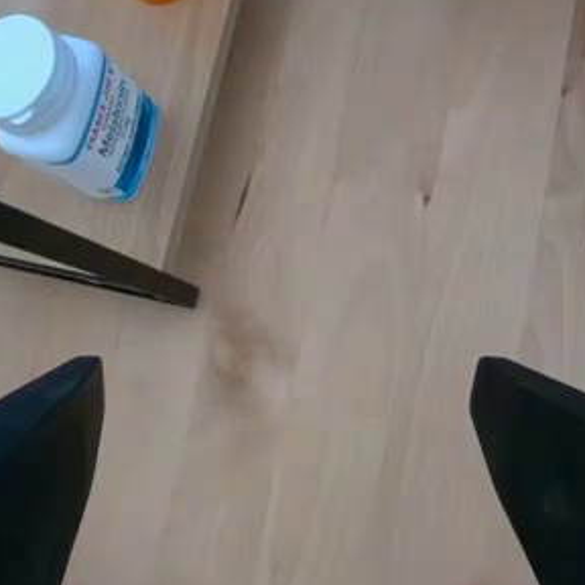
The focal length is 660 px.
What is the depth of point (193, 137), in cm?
29.5
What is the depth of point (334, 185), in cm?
31.8
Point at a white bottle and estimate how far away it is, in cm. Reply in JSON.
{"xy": [68, 110], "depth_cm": 24.1}
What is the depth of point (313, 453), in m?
0.299
